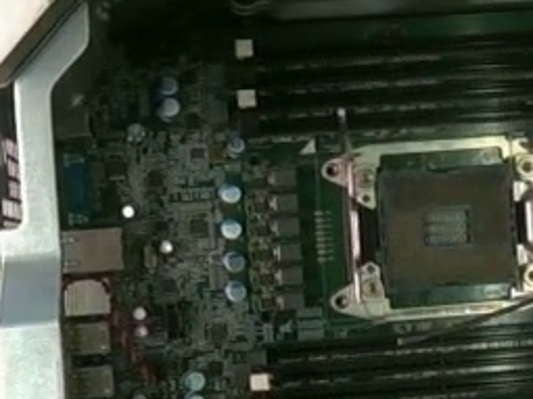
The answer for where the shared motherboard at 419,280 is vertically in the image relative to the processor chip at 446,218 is down.
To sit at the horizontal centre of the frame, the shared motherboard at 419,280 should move left.
